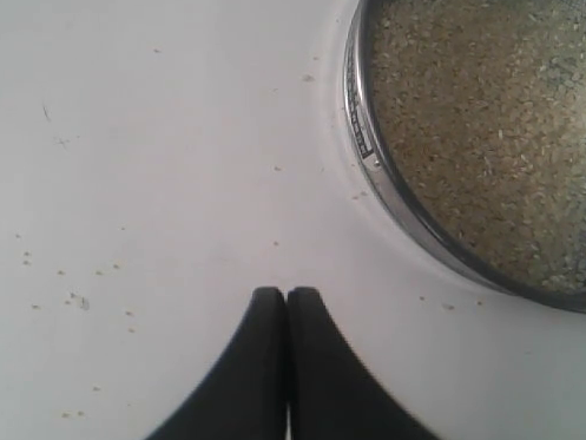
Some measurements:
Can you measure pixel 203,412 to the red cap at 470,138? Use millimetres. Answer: No red cap in view.
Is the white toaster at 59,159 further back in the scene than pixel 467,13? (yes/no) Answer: Not in this picture.
